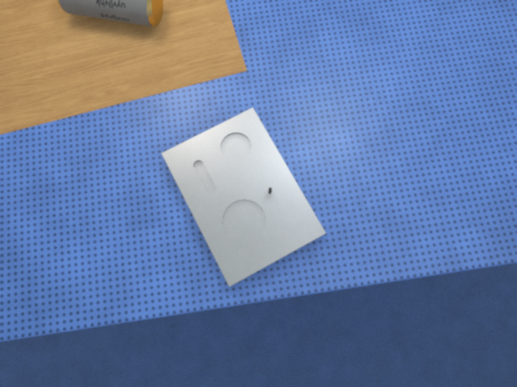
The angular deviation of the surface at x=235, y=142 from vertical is 90 deg.
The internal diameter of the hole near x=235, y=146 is 3.9 cm.
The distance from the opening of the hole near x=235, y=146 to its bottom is 0.4 cm.
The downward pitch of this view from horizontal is 78 deg.
